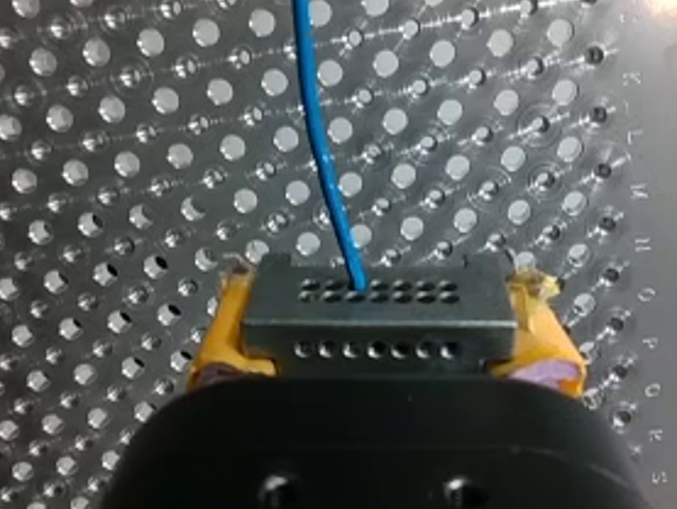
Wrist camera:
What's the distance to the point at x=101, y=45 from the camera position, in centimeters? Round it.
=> 27 cm
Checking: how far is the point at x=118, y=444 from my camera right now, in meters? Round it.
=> 0.31 m
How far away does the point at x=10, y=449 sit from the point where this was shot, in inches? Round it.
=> 13 in
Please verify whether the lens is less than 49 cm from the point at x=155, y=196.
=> yes
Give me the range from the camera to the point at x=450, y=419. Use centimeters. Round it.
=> 8 cm
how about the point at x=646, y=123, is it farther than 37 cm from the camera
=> no
